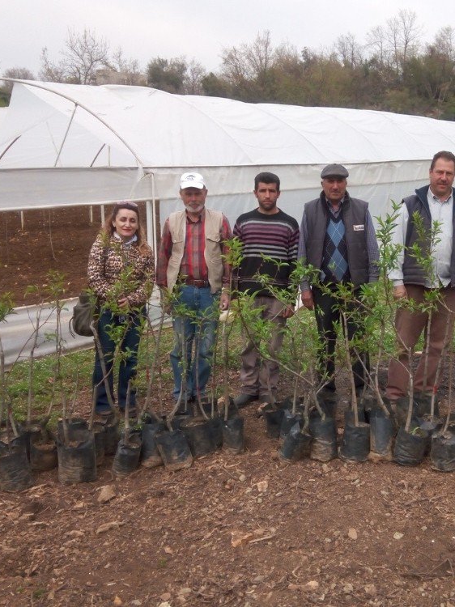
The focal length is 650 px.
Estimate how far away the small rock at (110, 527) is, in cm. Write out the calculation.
Edges: (95, 532), (125, 522)
Physical span ~ 15.7 cm
Span in pixels = sqrt((125 - 95)**2 + (532 - 522)**2) = 32 px
Distance = focal length * physical span / span in pixels = 650 * 15.7 / 32 = 318.9 cm
